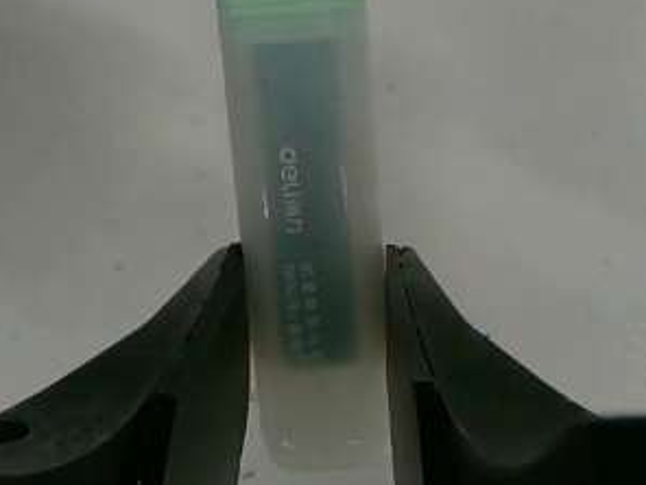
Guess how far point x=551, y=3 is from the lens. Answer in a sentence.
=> Point x=551, y=3 lies at roughly 10.0 inches from the camera.
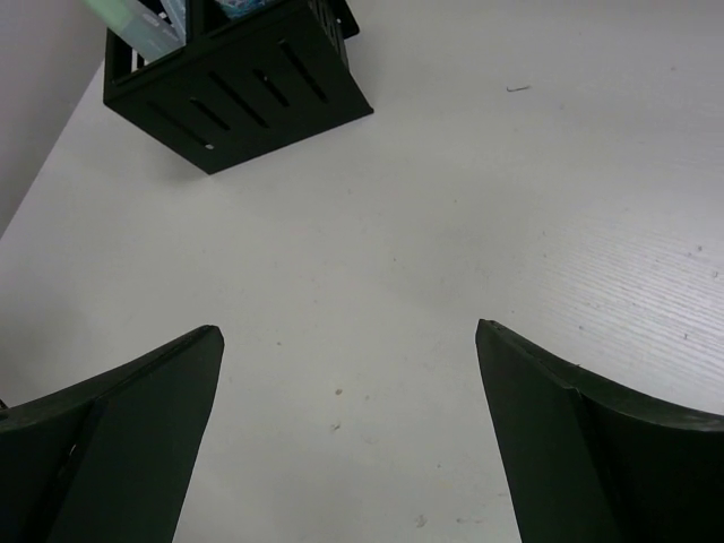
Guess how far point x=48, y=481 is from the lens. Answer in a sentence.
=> Point x=48, y=481 lies at roughly 2.7 inches from the camera.
